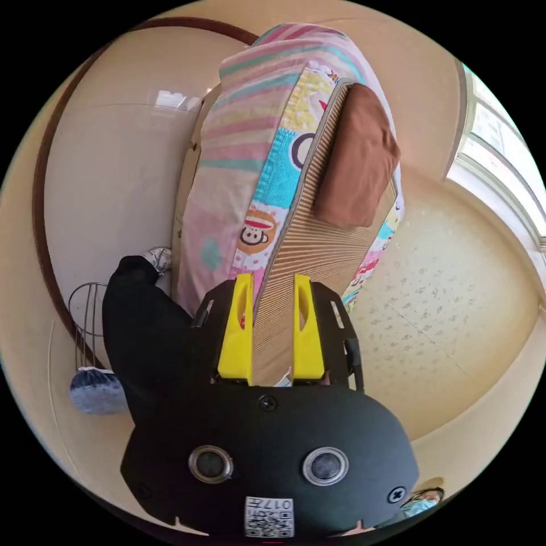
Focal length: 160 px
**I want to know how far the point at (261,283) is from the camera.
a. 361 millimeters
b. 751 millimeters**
a.

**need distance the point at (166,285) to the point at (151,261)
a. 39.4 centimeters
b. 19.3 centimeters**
b.

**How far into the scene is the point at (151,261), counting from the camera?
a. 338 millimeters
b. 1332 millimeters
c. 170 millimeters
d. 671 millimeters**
d.

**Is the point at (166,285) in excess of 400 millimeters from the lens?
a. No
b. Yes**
b.

